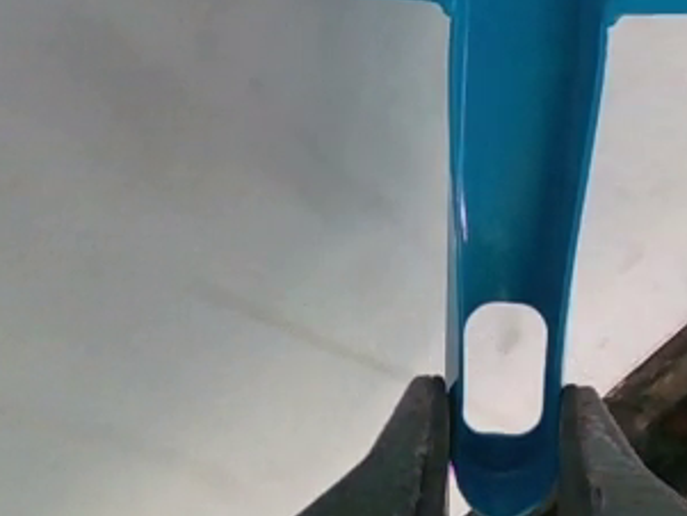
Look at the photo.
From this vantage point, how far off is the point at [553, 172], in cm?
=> 13.2 cm
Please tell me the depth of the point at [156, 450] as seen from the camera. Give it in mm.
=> 206 mm
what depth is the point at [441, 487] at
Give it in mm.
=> 100 mm
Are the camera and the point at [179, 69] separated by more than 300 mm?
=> no
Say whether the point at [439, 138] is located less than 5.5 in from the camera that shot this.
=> no
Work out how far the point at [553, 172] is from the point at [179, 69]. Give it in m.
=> 0.078 m
